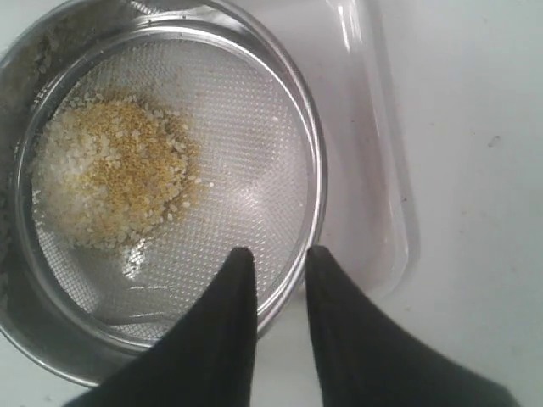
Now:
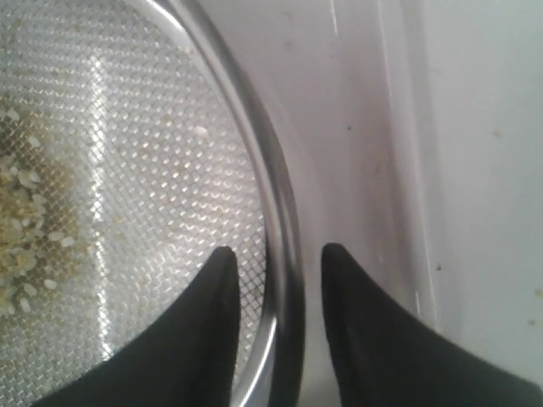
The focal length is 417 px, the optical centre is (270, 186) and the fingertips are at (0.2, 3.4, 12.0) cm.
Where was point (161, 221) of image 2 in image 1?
[248, 171]
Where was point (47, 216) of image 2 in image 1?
[187, 167]
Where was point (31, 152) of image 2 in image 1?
[183, 132]
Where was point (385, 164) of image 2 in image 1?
[372, 138]
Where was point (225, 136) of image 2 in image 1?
[289, 123]
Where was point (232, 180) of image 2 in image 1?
[292, 145]
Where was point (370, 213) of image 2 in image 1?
[364, 164]
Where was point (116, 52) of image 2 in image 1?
[232, 81]
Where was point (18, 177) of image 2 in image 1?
[174, 146]
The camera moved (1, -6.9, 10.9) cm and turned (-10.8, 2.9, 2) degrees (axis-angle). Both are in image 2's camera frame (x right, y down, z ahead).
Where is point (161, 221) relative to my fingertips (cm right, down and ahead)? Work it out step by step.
In image 1: (248, 171)
Lens distortion: small
Corrected for the turn = (248, 171) rotated by (10.8, -2.9, -2) degrees = (224, 92)
Parallax in y = 92 - 221 = -129 px
Pixels from centre = 92 - 186 = -94 px
Depth = (focal length * move down - pixels from centre * move ahead) / parallax = (417 * (-6.9) - (-94) * 10.9) / (-129) = (-2877.3 - (-1024.6)) / (-129) = -1852.7 / (-129) = 14.4 cm
Right of the camera = (x - centre x) * depth / focal length = (161 - 270) * 14.4 / 417 = -3.8 cm
Down from the camera = (y - centre y) * depth / focal length = (221 - 186) * 14.4 / 417 = 1.2 cm
From the fingertips = (right, down, depth) - fingertips = (-3.8, 1.2, 14.4) - (0.2, 3.4, 12.0) = (-4.0, -2.2, 2.4) cm
Would the fingertips close on that exact spot? no
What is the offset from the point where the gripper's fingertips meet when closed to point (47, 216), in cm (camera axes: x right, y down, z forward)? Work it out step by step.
In image 1: (187, 167)
Lens distortion: small
Corrected for the turn = (187, 167) rotated by (10.8, -2.9, -2) degrees = (160, 89)
Parallax in y = 89 - 216 = -127 px
Pixels from centre = 89 - 186 = -97 px
Depth = (focal length * move down - pixels from centre * move ahead) / parallax = (417 * (-6.9) - (-97) * 10.9) / (-127) = (-2877.3 - (-1057.3)) / (-127) = -1820 / (-127) = 14.3 cm
Right of the camera = (x - centre x) * depth / focal length = (47 - 270) * 14.3 / 417 = -7.6 cm
Down from the camera = (y - centre y) * depth / focal length = (216 - 186) * 14.3 / 417 = 1.0 cm
From the fingertips = (right, down, depth) - fingertips = (-7.6, 1.0, 14.3) - (0.2, 3.4, 12.0) = (-7.8, -2.4, 2.3) cm
Would the fingertips close on that exact spot? no
